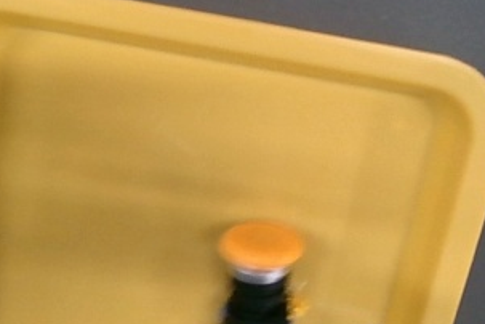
<question>With the gripper opened to 0.9in, will the yellow button fit between the fingers?</question>
<answer>no</answer>
<question>Need depth of the yellow tray from the camera. No need to be exact.</question>
<answer>12in, roughly.</answer>
<question>What's the length of the vector from the yellow button at (x=252, y=244) to the yellow tray at (x=92, y=135)? No need to be exact.</question>
<answer>Straight line: 4in.</answer>
